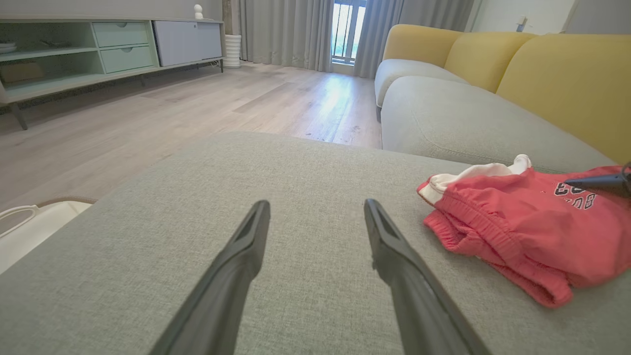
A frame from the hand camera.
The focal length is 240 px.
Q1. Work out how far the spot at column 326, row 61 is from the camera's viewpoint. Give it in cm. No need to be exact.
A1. Maybe 339cm.

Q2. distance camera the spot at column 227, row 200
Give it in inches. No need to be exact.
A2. Estimated at 10in.

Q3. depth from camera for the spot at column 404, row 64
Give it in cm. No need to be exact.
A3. Roughly 189cm.

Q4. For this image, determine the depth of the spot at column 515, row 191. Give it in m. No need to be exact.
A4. That's 0.28m.

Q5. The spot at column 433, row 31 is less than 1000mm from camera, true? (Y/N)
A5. N

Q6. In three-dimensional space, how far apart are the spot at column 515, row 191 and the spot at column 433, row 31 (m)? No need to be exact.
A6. roughly 2.67m

